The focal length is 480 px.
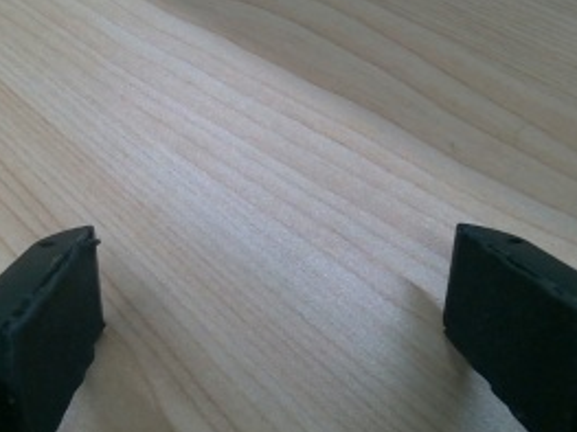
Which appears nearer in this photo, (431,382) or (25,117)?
(431,382)

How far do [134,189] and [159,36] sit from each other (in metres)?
0.057

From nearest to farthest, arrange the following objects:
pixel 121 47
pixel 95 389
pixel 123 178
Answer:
pixel 95 389, pixel 123 178, pixel 121 47

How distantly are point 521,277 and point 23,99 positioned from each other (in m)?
0.129

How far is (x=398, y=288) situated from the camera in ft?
0.369

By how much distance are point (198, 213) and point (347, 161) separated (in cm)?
4.2

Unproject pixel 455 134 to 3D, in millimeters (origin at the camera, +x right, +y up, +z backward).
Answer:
(45, 22, -137)

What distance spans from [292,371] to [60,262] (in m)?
0.053

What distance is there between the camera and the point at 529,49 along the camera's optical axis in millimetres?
157

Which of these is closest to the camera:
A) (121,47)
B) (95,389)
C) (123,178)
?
(95,389)

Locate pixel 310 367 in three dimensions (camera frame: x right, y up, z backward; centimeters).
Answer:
(0.4, -3.2, -10.1)

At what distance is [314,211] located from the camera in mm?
120

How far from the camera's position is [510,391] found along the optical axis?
0.253 feet

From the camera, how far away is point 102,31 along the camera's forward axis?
0.144 metres

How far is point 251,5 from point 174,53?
33 mm

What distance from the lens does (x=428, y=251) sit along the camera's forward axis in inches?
4.65

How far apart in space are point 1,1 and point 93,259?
11.9 centimetres

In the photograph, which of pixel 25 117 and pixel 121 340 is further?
pixel 25 117

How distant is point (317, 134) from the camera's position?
13.2cm

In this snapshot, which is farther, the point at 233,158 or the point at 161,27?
the point at 161,27

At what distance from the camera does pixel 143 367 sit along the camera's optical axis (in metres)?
0.097

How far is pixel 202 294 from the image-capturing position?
10.6 centimetres

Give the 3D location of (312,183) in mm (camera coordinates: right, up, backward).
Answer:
(6, 8, -124)
